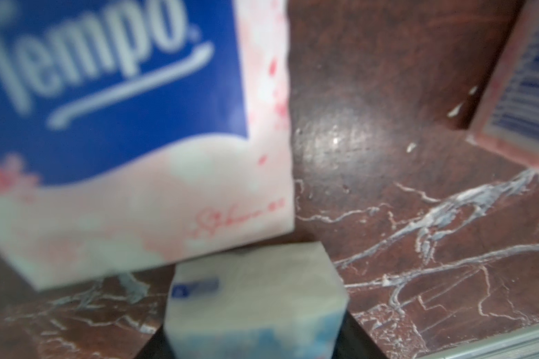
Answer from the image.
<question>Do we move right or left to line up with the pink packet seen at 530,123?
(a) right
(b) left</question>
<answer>(a)</answer>
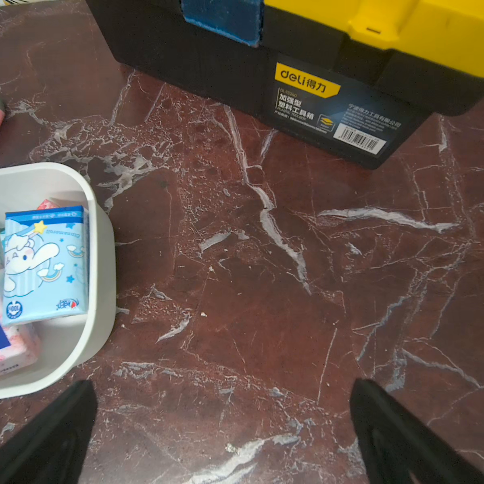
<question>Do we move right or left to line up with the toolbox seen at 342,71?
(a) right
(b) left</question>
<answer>(a)</answer>
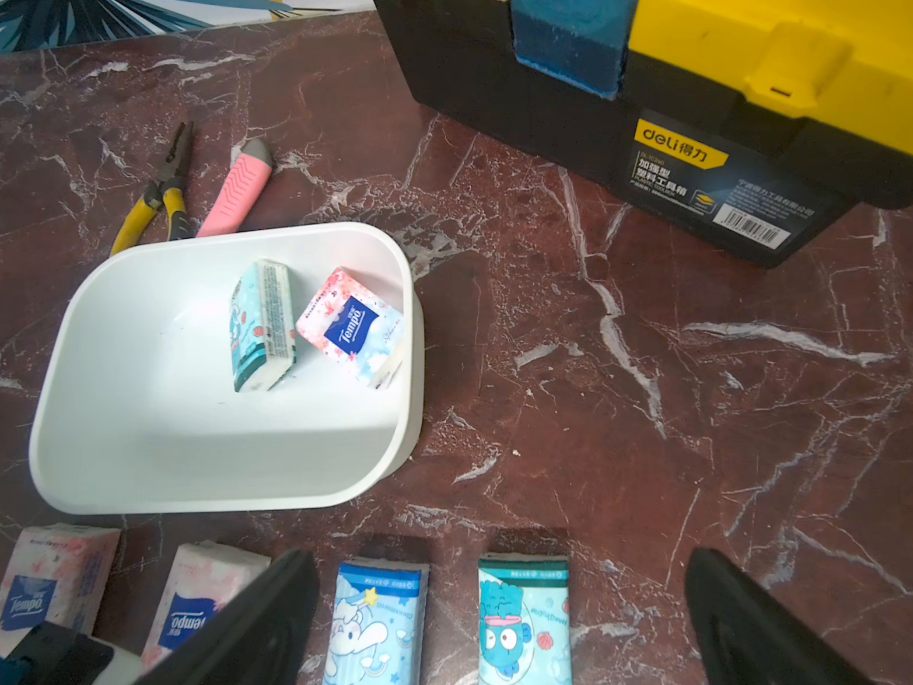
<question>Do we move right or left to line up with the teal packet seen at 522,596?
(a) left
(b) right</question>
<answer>(b)</answer>
